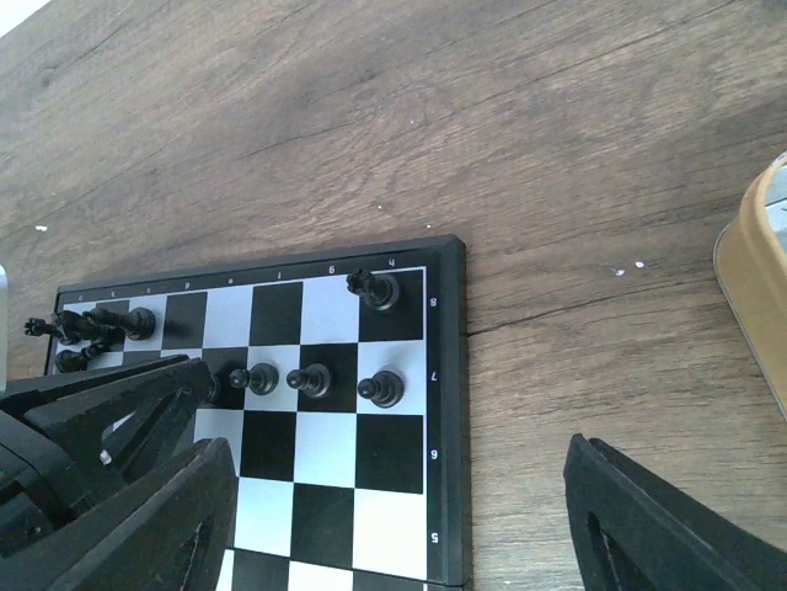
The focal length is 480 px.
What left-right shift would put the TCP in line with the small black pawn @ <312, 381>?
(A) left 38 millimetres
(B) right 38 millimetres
(A) left 38 millimetres

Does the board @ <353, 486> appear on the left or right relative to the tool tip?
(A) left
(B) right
(A) left

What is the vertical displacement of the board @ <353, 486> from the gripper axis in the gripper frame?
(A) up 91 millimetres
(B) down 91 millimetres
(B) down 91 millimetres

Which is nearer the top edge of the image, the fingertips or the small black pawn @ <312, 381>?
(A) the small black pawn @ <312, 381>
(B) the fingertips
(A) the small black pawn @ <312, 381>

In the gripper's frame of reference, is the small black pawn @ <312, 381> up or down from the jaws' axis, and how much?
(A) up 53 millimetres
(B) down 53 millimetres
(B) down 53 millimetres

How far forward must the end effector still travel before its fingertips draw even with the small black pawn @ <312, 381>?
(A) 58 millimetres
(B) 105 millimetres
(B) 105 millimetres

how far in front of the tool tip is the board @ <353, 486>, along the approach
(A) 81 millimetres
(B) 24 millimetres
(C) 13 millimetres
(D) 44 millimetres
(A) 81 millimetres

